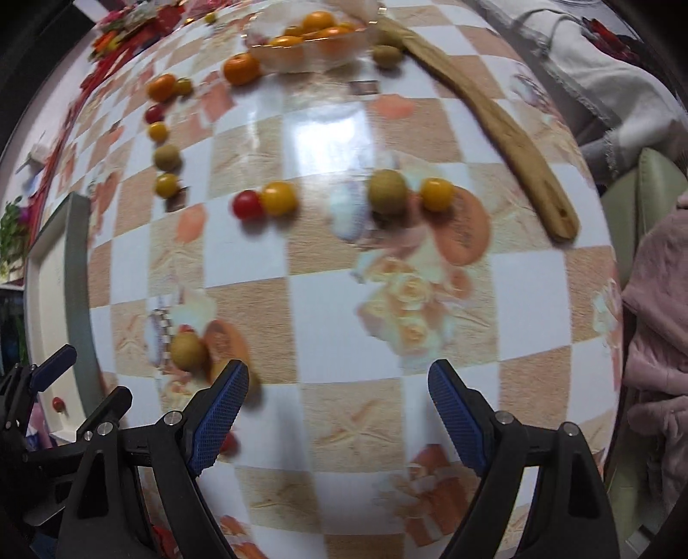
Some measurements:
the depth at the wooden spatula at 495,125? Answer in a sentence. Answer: The scene depth at the wooden spatula at 495,125 is 0.136 m.
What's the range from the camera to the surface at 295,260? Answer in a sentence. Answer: The range from the camera to the surface at 295,260 is 0.159 m.
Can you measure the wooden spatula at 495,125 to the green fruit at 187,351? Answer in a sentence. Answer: The direct distance between the wooden spatula at 495,125 and the green fruit at 187,351 works out to 0.260 m.
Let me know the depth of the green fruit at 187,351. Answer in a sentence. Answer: From where the picture was taken, the green fruit at 187,351 is about 0.146 m away.
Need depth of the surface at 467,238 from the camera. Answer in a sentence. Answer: The z-distance from the camera to the surface at 467,238 is 0.146 m.
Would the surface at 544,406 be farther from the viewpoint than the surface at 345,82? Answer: No
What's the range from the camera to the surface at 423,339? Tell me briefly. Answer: The surface at 423,339 sits 0.146 m from the camera.
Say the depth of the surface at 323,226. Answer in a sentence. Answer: Seen from the camera, the surface at 323,226 lies at a depth of 0.158 m.
